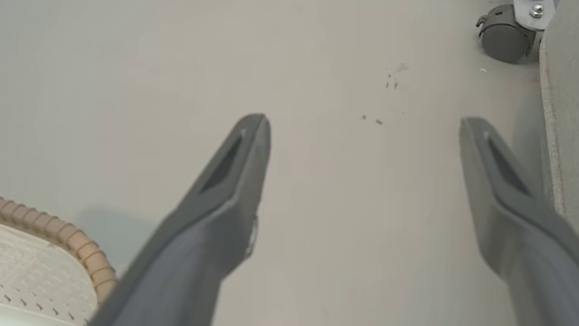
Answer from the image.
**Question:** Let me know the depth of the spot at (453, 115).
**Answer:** around 45.5cm

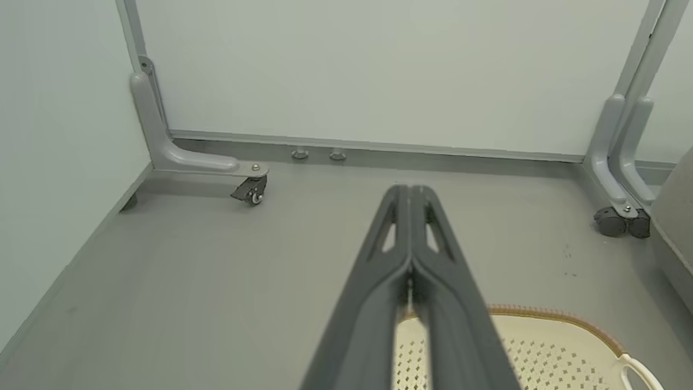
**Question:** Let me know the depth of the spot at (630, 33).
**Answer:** around 74.4cm

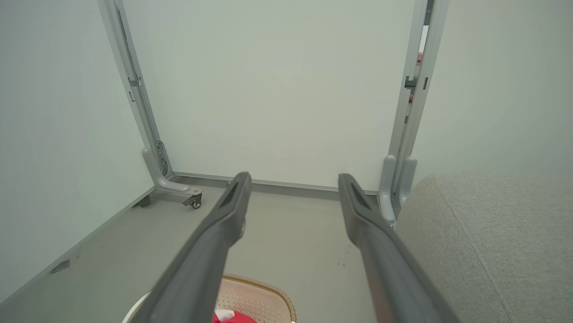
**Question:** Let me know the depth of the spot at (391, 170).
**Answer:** around 78.4cm

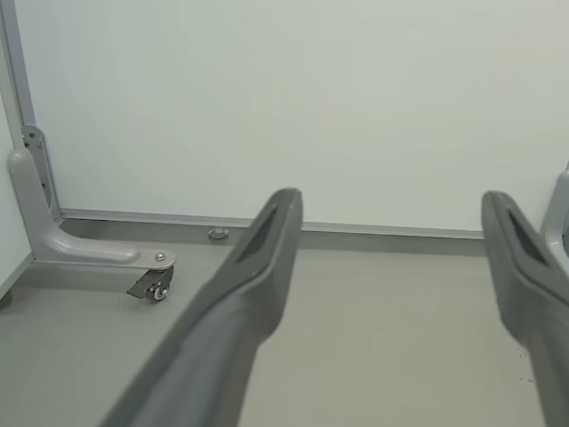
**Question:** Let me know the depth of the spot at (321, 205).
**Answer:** around 86.9cm

